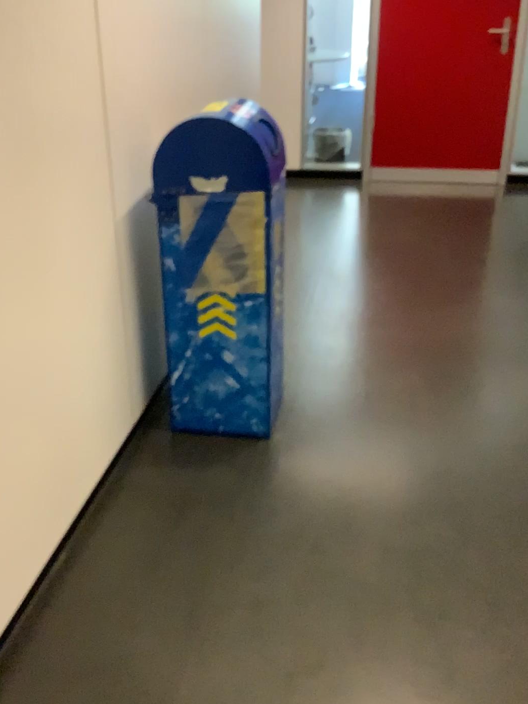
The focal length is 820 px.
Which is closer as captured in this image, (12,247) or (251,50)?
(12,247)

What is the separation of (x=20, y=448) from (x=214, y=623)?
0.65 m

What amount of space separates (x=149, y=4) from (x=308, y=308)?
1705 mm

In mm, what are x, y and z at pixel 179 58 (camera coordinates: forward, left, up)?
(2994, 306, 1065)

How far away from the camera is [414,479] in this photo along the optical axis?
265cm

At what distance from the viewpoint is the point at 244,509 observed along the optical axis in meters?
2.50

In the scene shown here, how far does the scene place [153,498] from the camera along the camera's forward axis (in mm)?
2557

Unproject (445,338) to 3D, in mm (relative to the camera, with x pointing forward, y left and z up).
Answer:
(3645, -801, 57)

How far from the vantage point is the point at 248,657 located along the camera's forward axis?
1.95 meters

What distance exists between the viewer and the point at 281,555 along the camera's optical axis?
230cm

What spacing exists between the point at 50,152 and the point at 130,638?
3.96ft

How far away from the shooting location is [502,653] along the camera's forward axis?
1.96 metres

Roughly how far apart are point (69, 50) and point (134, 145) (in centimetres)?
57

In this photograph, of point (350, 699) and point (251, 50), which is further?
point (251, 50)

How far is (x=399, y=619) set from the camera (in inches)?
81.5

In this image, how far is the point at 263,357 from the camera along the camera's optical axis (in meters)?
2.76

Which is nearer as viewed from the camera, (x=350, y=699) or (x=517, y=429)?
(x=350, y=699)

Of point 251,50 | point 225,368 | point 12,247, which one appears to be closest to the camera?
point 12,247

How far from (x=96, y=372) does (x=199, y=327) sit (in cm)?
46

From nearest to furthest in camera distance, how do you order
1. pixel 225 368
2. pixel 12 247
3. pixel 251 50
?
1. pixel 12 247
2. pixel 225 368
3. pixel 251 50

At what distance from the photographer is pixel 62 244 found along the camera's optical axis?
2.10m

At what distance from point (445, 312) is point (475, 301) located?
229 millimetres

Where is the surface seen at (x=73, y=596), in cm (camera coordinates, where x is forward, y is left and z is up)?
(213, 50, -65)
